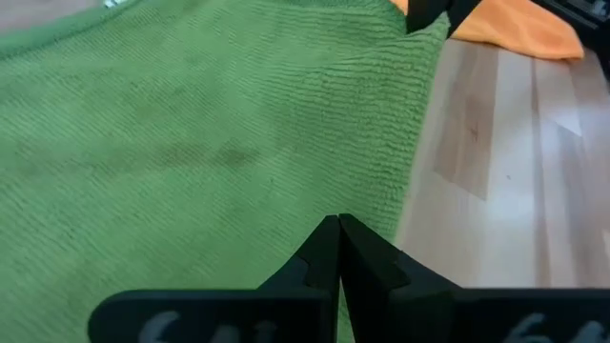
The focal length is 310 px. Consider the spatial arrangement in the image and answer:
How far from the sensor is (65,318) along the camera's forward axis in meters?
0.09

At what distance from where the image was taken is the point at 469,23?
1.024ft

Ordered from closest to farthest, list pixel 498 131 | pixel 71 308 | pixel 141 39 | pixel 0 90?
pixel 71 308 < pixel 0 90 < pixel 141 39 < pixel 498 131

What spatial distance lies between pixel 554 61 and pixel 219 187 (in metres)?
0.41

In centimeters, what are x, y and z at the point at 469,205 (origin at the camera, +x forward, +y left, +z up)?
(17.9, -9.4, -1.8)

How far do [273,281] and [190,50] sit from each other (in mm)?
151

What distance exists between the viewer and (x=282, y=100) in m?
0.15

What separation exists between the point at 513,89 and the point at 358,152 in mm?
231

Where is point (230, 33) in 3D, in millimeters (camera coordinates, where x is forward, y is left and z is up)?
(177, 45, 81)

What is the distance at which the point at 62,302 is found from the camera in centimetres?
9.5

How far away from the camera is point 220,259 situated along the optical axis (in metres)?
0.12

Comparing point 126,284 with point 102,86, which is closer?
point 126,284

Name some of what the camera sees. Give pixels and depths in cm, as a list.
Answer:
- cloth (210, 143): 14.2 cm

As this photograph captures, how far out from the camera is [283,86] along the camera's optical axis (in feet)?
0.51

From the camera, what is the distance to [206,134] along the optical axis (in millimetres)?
144

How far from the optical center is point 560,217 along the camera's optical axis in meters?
0.20

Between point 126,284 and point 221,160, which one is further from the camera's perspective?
point 221,160

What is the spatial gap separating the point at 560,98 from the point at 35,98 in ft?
1.32
